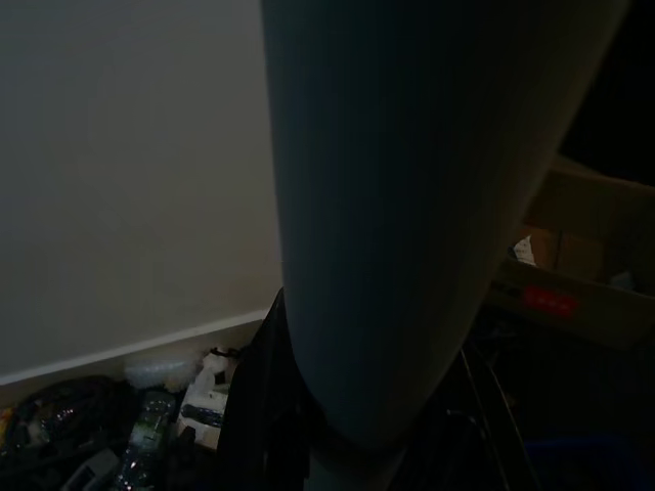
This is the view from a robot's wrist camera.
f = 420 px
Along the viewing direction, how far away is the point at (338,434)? 69 millimeters
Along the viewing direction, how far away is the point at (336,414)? 65 millimeters
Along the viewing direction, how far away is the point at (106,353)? 789 millimeters
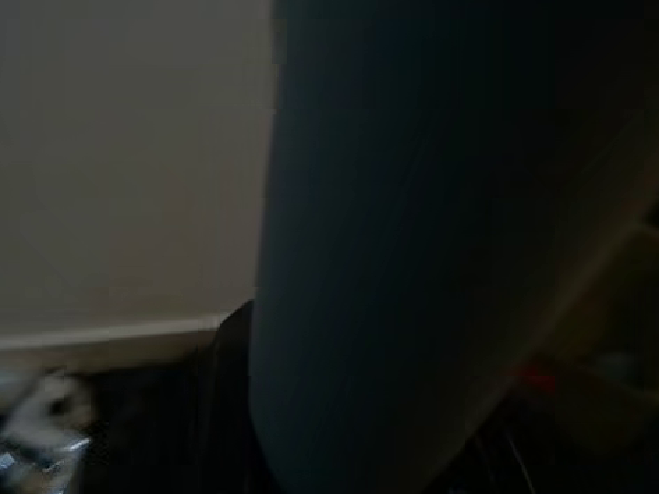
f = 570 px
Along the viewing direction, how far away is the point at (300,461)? 60 millimeters
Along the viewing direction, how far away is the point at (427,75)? 39 millimeters
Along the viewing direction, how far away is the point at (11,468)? 726 millimeters
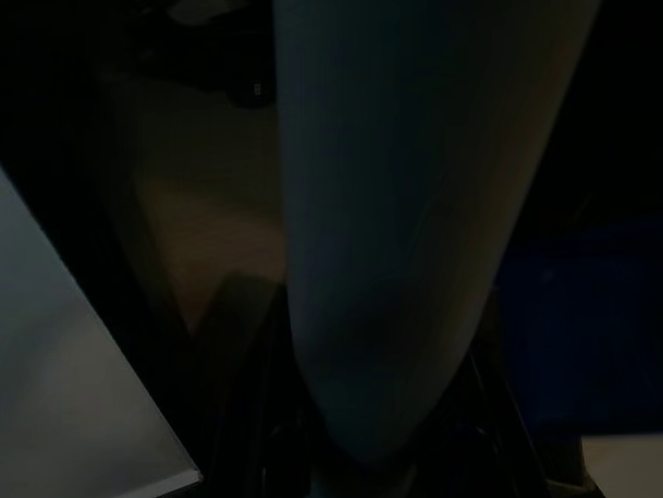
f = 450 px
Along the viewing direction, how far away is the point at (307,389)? 68 millimeters
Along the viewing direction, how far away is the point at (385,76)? 60 millimeters
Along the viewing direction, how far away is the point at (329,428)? 69 millimeters
